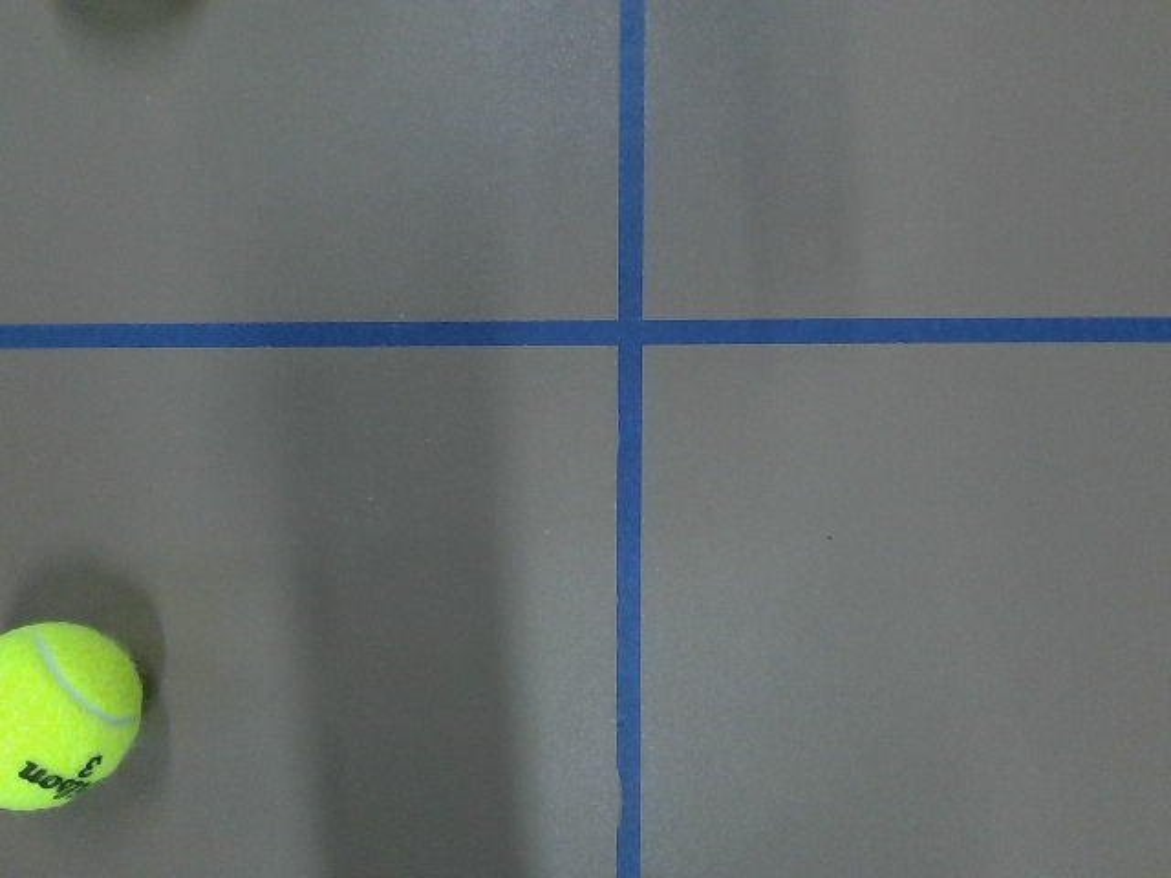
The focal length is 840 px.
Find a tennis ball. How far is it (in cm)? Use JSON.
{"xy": [70, 686], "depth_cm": 30.6}
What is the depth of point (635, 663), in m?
0.351
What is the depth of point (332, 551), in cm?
35.2
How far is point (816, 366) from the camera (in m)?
0.344
